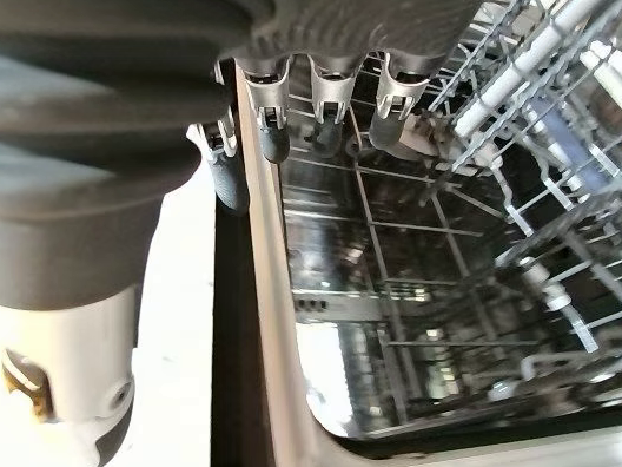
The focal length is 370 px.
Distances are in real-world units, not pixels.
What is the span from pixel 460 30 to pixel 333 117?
0.311 feet

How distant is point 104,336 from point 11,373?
0.016 metres

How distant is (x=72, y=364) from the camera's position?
0.061 metres

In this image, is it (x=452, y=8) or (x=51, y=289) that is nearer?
(x=51, y=289)

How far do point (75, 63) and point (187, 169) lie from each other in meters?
0.020

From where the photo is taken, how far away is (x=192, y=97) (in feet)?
0.187

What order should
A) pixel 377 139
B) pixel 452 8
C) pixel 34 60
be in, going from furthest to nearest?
pixel 377 139 > pixel 452 8 > pixel 34 60

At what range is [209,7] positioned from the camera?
0.186 feet

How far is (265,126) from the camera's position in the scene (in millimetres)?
177

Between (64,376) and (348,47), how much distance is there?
3.52 inches

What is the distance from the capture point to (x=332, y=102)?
0.566ft

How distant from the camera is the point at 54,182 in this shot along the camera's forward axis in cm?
4.8

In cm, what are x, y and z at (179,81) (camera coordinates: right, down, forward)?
(-1.9, -2.2, 5.5)

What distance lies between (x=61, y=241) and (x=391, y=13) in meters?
0.075

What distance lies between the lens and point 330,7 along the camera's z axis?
77 mm

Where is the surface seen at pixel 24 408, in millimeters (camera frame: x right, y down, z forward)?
(-52, 32, 61)

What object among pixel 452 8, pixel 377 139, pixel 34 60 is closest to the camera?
pixel 34 60

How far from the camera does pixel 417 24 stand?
0.283ft

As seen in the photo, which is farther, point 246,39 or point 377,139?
point 377,139

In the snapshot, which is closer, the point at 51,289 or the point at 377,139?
the point at 51,289

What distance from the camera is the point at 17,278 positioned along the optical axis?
0.170ft

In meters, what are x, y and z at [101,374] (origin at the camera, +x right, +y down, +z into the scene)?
(-0.039, 0.026, 0.065)

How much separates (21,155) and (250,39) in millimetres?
42
